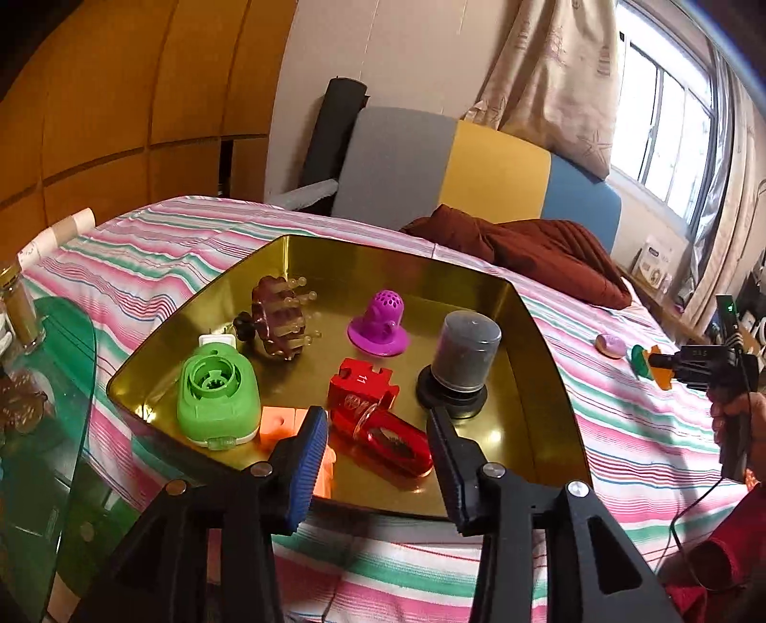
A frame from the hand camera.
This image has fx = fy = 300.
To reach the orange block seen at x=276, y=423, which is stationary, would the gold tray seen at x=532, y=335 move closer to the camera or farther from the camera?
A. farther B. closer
B
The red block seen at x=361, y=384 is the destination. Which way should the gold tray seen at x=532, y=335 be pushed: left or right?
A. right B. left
B
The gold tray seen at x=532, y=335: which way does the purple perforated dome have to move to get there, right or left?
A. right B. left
A
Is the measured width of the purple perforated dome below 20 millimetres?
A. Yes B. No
B
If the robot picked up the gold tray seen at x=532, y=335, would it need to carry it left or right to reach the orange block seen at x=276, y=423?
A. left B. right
A
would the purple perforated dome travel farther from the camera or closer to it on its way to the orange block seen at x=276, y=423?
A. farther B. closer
B
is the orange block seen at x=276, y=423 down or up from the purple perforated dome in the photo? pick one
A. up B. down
B
